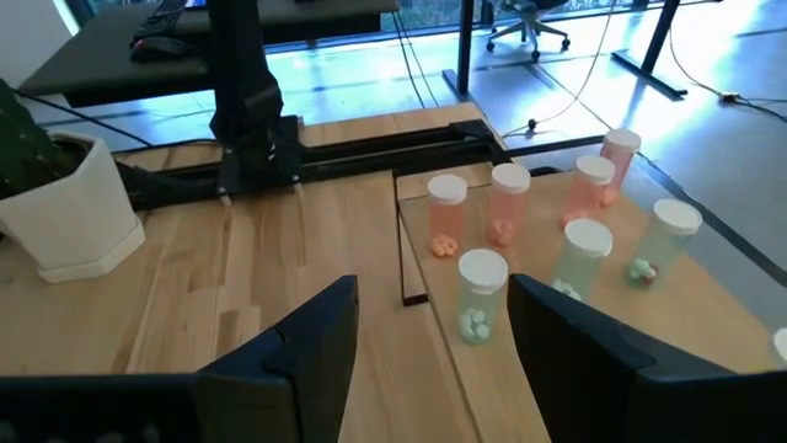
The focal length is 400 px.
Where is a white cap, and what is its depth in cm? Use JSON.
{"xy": [482, 263], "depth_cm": 21.7}
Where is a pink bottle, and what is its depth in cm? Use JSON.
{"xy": [509, 174], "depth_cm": 27.7}
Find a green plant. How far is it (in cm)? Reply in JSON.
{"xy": [39, 160], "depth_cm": 42.1}
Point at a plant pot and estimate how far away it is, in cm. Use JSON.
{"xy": [69, 220], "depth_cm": 43.8}
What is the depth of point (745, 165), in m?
2.00
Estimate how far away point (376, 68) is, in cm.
318.1
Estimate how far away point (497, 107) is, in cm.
262.5
